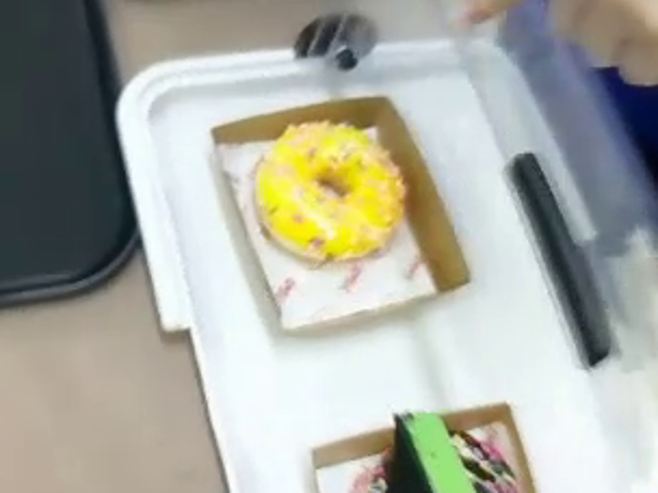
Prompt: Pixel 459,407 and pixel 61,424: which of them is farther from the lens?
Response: pixel 459,407

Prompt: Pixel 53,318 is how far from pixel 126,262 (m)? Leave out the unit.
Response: 0.057

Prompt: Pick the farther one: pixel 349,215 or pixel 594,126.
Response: pixel 349,215

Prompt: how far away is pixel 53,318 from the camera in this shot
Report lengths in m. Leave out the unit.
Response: 0.438

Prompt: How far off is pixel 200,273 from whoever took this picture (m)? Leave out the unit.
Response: 0.466

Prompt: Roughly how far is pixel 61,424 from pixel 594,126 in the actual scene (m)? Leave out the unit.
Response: 0.335

